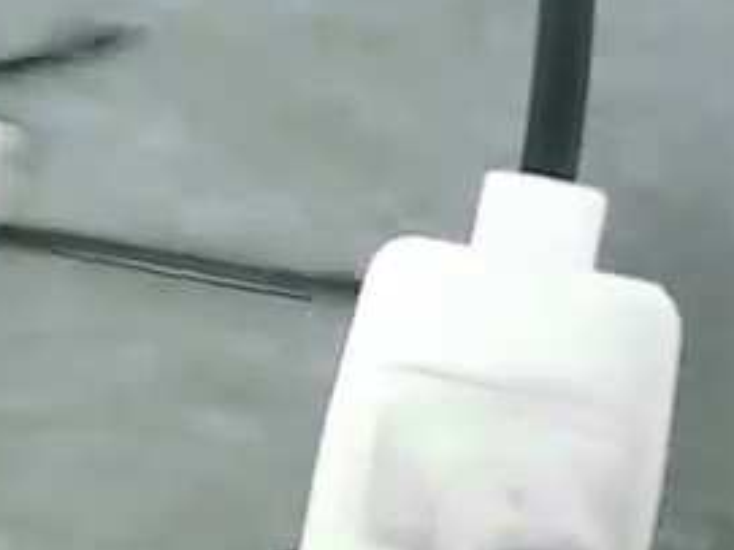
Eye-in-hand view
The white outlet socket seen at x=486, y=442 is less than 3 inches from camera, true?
No

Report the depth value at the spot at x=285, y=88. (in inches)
10.9

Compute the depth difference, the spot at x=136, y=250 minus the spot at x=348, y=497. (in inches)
5.8

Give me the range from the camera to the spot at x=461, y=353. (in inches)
4.5

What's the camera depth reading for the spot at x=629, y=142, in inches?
10.7

